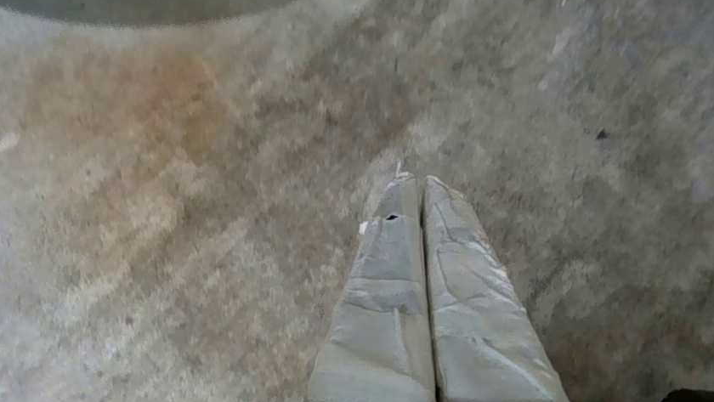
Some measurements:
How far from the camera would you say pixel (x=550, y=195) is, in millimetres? 618
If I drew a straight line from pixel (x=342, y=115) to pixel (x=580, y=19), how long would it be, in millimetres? 303
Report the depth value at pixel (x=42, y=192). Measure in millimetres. 627
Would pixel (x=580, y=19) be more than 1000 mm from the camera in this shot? no
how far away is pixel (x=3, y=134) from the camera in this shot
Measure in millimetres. 639
